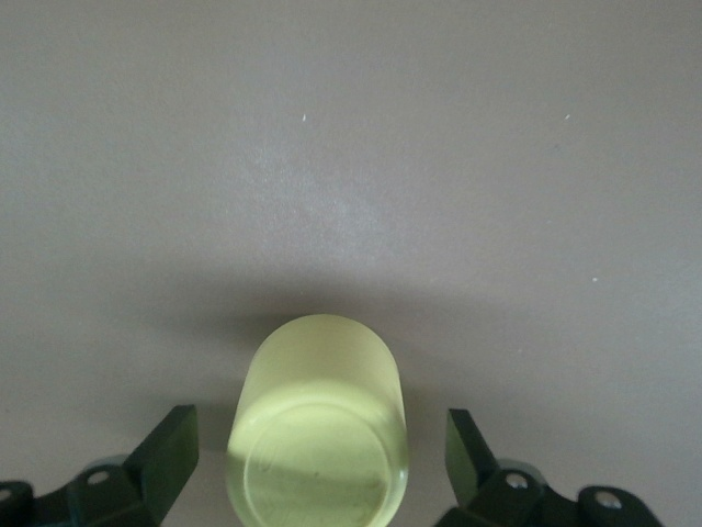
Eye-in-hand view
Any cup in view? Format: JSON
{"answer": true}

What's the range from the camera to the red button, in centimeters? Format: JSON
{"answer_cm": null}

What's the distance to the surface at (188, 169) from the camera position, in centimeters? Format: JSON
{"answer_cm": 20.2}

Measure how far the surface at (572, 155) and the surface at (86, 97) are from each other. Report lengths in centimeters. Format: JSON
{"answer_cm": 23.8}

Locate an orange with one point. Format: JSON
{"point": null}

